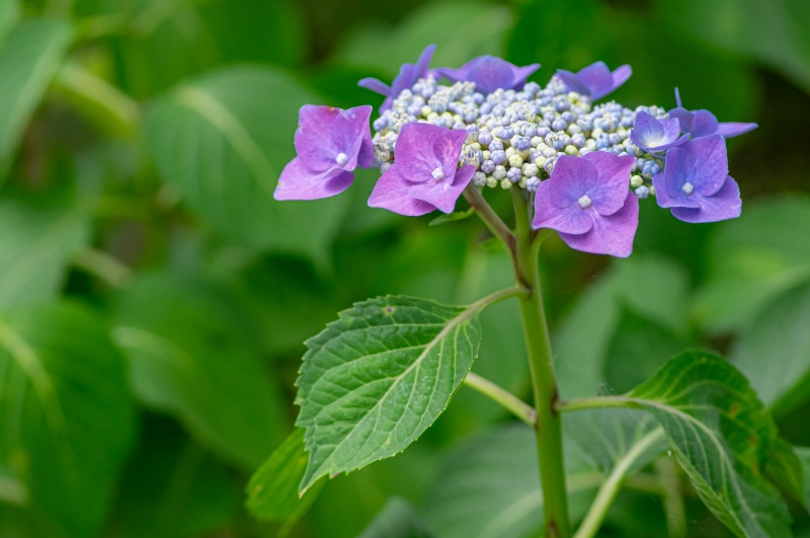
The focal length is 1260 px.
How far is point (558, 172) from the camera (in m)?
0.311
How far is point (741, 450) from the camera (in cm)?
36.8
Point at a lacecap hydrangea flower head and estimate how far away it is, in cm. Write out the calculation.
Pixel: (521, 150)
Edge pixels: (299, 134), (728, 170)
Span in pixels = √((728 − 299)² + (170 − 134)²) = 431 px
True span ≈ 11.1 cm
Distance = focal length × true span / span in pixels = 1260 × 11.1 / 431 = 32.5 cm
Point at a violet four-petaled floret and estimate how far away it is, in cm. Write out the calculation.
Pixel: (590, 203)
Edge pixels: (554, 166), (632, 250)
Span in pixels = √((632 − 554)² + (250 − 166)²) = 115 px
True span ≈ 2.9 cm
Distance = focal length × true span / span in pixels = 1260 × 2.9 / 115 = 31.8 cm
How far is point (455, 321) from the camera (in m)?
0.347
